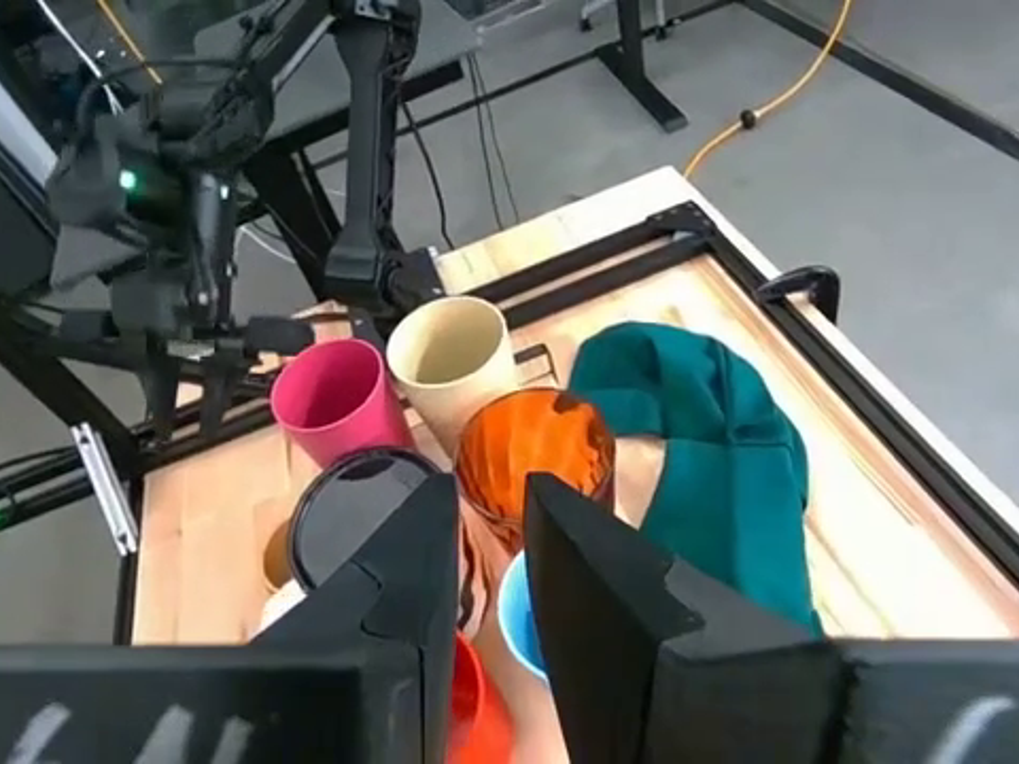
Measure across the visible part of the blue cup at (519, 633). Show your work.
Actual size ~ 5.0 cm
Edge pixels: (508, 568), (526, 670)
Size in the image = sqrt((526 - 508)**2 + (670 - 568)**2) = 104 px
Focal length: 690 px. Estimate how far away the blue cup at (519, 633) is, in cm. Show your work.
Depth = focal length * actual size / size in the image = 690 * 5.0 / 104 = 33.2 cm
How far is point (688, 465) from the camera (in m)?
0.587
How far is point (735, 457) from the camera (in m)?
0.567
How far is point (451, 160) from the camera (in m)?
2.705
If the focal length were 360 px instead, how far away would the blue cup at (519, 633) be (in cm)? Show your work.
Depth = focal length * actual size / size in the image = 360 * 5.0 / 104 = 17.3 cm
